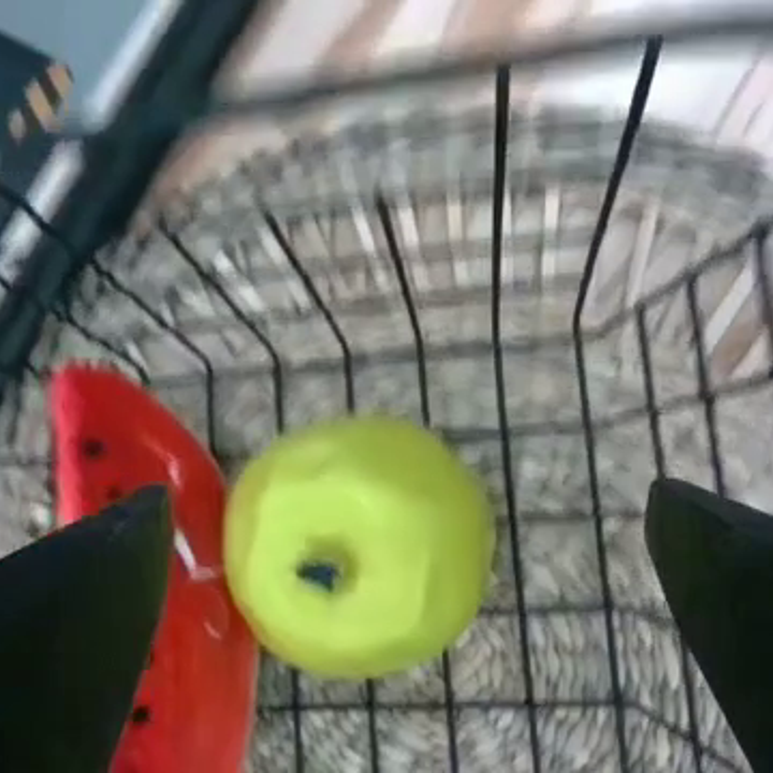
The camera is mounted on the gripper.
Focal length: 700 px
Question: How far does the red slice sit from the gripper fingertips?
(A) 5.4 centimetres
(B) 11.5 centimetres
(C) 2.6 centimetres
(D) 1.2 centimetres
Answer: B

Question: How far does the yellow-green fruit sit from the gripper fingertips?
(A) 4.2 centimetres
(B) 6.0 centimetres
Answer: B

